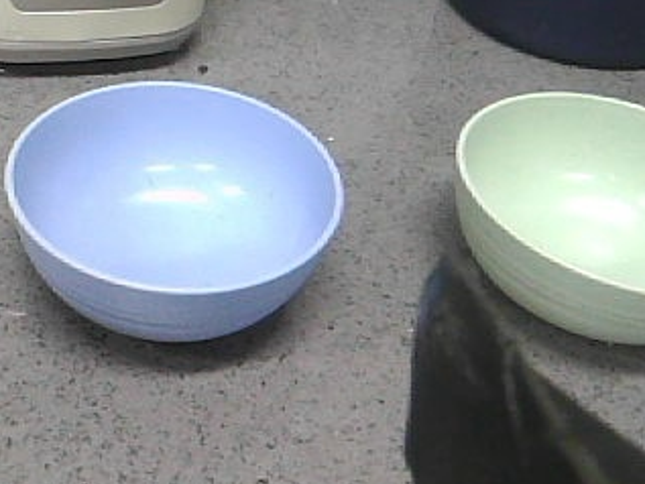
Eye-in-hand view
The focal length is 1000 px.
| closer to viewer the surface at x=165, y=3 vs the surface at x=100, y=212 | The surface at x=100, y=212. |
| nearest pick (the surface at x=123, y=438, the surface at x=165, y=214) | The surface at x=123, y=438. |
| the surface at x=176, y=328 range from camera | 36.3 centimeters. |
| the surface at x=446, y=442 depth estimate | 11.3 centimeters. |
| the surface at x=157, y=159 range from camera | 45.1 centimeters. |
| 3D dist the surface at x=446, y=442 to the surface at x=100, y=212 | 34.1 centimeters. |
